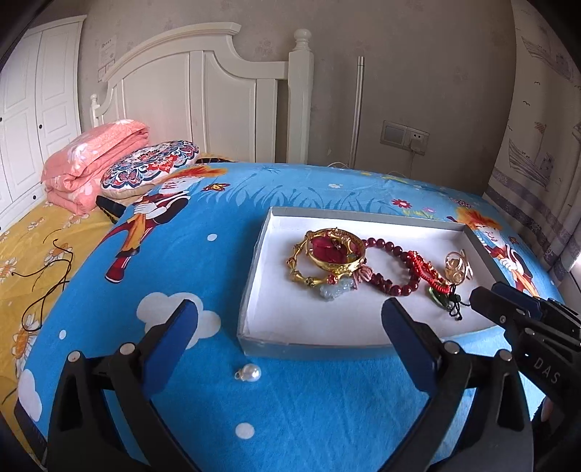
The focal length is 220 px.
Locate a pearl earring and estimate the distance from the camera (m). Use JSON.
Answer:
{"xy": [251, 373], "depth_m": 0.135}

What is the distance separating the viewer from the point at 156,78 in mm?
727

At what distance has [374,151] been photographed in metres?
0.740

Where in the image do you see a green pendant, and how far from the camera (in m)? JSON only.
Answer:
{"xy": [439, 297], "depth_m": 0.191}

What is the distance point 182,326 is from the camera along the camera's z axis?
0.090m

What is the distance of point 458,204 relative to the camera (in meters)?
0.392

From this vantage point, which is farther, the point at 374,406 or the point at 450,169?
the point at 450,169

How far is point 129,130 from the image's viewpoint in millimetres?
784

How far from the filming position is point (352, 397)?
0.128 metres

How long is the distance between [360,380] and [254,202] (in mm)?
281

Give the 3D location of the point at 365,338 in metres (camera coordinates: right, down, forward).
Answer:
(0.063, 0.084, 0.167)

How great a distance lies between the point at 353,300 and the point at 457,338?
106mm

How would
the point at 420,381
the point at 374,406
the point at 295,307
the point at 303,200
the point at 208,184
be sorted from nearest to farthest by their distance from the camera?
the point at 420,381 → the point at 374,406 → the point at 295,307 → the point at 303,200 → the point at 208,184

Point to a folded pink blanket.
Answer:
[94, 156]

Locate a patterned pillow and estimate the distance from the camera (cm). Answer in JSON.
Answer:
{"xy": [149, 169], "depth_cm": 53.7}

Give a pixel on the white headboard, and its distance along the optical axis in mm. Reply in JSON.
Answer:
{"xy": [218, 91], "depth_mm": 719}

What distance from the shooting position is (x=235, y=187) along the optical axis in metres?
0.374

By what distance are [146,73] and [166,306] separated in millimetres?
1203

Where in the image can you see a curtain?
(537, 145)

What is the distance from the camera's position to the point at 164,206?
1.056ft

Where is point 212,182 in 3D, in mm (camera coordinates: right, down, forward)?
(-141, -105, 386)

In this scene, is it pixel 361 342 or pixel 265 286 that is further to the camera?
pixel 265 286

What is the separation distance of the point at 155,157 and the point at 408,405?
0.787 metres
